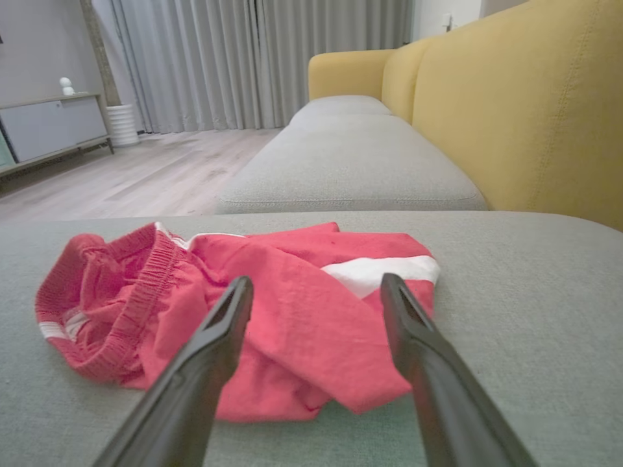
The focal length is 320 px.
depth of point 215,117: 370.6 cm.
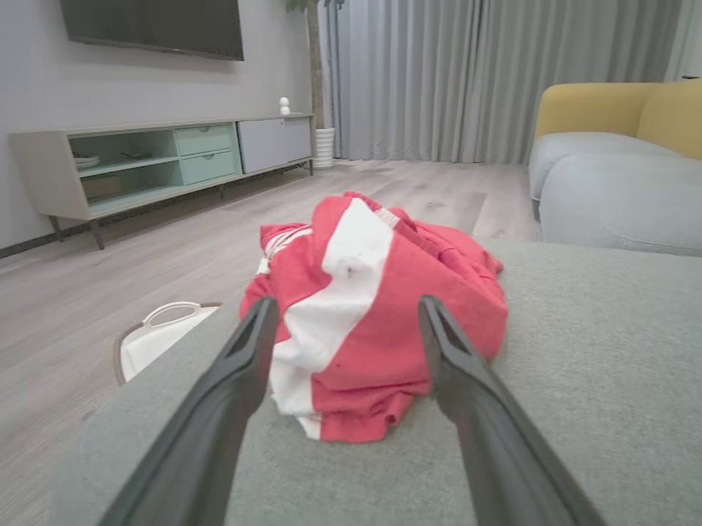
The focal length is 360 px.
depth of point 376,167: 346.1 cm.
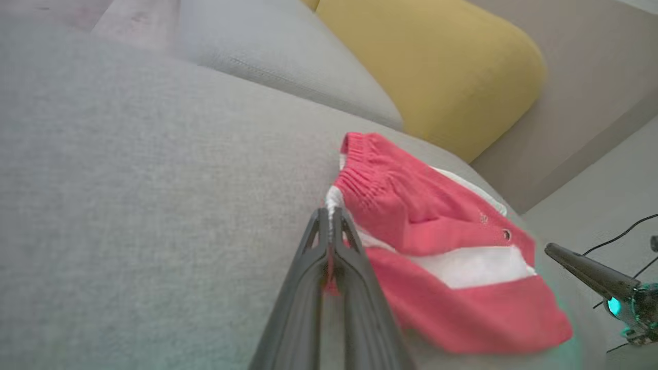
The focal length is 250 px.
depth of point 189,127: 18.2 cm.
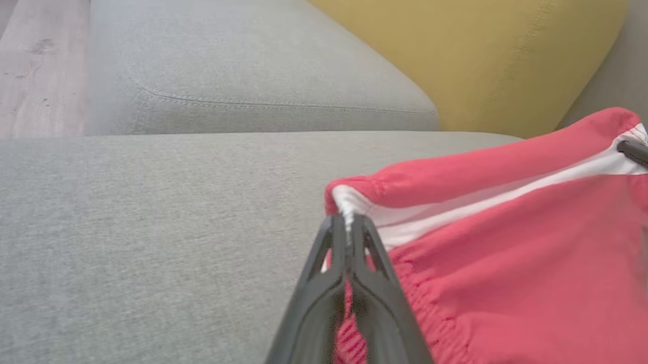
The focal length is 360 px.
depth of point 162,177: 25.2 cm.
